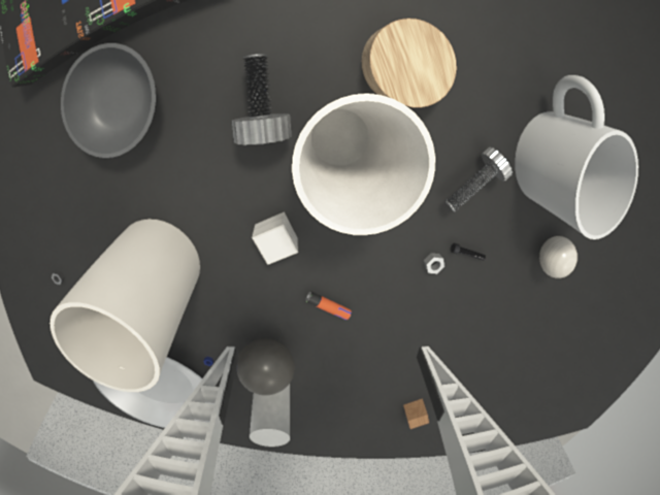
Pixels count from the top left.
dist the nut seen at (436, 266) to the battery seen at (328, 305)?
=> About 10.5 centimetres apart.
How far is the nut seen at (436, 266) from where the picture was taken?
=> That's 28.2 centimetres.
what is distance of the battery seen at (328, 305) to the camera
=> Approximately 28.3 centimetres.
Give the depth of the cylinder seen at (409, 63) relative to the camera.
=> Somewhere near 17.7 centimetres.
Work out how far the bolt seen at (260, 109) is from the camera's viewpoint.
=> Depth: 18.3 centimetres.
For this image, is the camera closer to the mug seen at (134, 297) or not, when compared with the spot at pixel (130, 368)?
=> Yep
